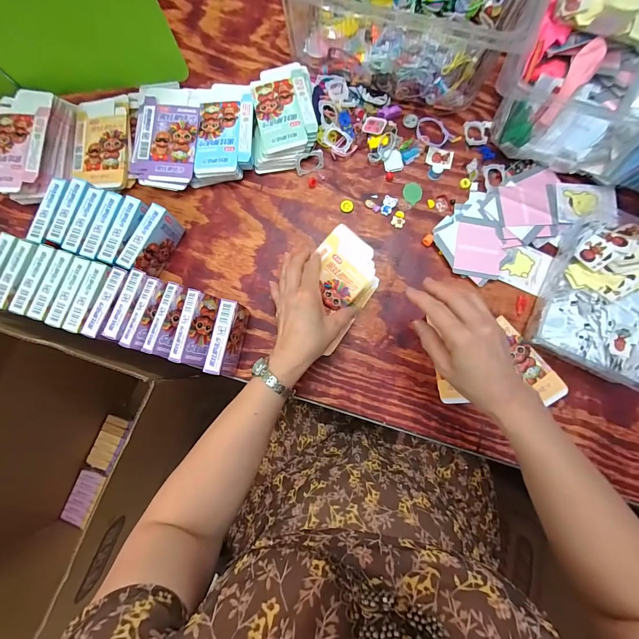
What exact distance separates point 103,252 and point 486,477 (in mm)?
599

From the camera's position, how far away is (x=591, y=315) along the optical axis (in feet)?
1.46

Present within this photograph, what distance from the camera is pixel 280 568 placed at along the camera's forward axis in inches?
8.78

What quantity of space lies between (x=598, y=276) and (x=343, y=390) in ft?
1.20

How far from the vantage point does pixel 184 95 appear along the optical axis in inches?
20.30

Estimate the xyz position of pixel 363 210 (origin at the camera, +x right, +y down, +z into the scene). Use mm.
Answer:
(66, -164, 507)

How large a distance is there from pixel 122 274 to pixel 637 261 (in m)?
0.67

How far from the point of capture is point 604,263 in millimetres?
442

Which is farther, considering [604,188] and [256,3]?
[256,3]

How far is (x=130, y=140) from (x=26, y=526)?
90.6 cm

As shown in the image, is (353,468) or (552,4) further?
(552,4)

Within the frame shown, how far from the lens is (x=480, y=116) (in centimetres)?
54.2

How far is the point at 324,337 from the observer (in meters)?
0.39

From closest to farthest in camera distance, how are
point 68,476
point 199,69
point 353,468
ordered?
point 353,468
point 199,69
point 68,476

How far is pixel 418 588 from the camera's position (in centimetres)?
22.0

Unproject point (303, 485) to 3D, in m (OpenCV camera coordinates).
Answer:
(-0.019, 0.196, 0.399)

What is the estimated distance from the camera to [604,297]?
1.434 ft

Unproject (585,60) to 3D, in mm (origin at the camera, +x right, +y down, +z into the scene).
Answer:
(352, -343, 446)

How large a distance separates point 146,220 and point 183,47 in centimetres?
35.5

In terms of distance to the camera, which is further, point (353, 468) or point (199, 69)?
point (199, 69)

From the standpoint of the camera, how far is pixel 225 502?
1.050ft

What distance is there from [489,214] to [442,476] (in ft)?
1.24

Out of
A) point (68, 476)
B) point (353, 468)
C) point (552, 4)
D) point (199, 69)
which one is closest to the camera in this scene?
point (353, 468)
